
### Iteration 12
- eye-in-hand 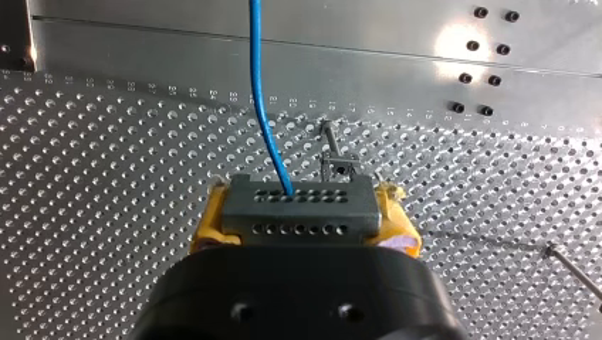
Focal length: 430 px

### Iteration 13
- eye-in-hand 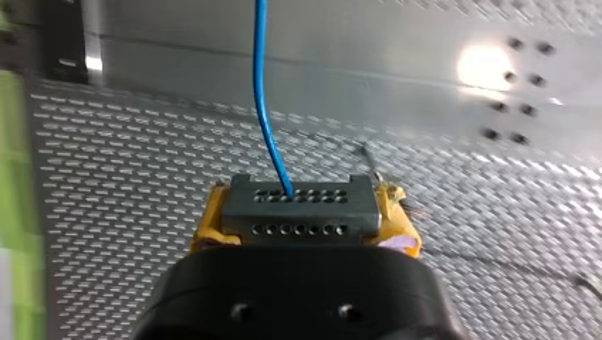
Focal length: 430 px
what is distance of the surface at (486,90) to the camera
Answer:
About 0.455 m
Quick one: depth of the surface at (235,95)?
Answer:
About 0.469 m
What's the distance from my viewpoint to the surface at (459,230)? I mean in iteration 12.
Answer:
About 0.513 m
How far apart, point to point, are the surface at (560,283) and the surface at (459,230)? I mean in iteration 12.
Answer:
About 0.159 m
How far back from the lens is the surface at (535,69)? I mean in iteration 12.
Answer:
About 0.442 m
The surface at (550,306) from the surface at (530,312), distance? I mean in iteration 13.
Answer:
About 0.025 m
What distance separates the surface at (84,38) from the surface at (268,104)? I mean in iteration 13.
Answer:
About 0.201 m
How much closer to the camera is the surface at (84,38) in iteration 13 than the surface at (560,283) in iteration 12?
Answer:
0.099 m
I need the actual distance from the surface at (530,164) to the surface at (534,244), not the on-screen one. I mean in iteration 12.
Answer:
About 0.105 m
